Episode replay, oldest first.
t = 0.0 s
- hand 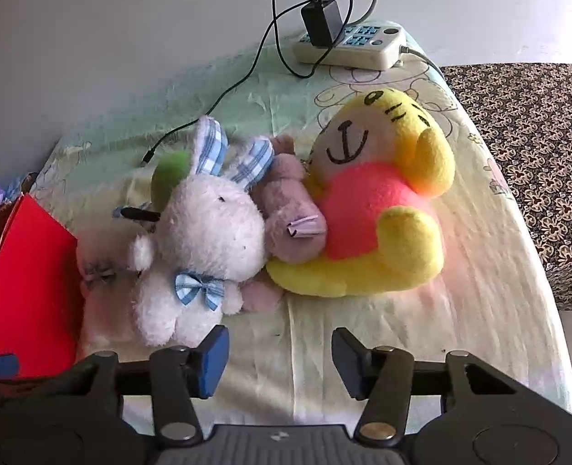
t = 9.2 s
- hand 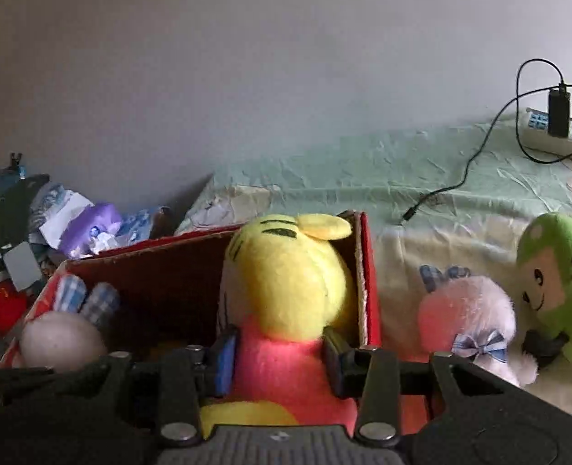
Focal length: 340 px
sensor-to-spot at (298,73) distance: 55.6 cm
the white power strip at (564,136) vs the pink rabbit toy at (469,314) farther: the white power strip
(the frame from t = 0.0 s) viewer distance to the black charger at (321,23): 39.9 cm
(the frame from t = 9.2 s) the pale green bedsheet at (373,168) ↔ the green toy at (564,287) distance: 36.6 cm
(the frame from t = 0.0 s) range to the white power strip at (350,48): 42.0 cm
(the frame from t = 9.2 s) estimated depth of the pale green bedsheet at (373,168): 51.7 cm
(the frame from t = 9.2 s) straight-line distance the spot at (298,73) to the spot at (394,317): 45.1 cm
